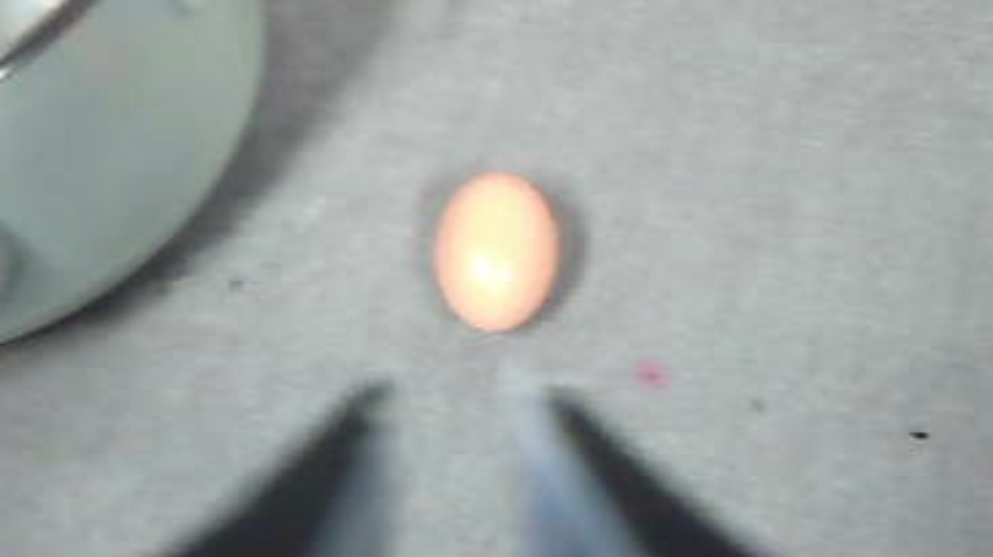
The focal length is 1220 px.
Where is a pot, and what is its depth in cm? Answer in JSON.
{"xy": [52, 144], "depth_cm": 37.7}
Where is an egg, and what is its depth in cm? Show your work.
Pixel: (496, 252)
Endpoints: (496, 174), (496, 331)
Size in the image = 331 - 174 = 157 px
Physical size ≈ 5.6 cm
Depth = focal length · physical size / size in the image = 1220 · 5.6 / 157 = 43.5 cm
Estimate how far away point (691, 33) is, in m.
0.504
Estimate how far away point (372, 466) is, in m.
0.107
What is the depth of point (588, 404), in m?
0.422
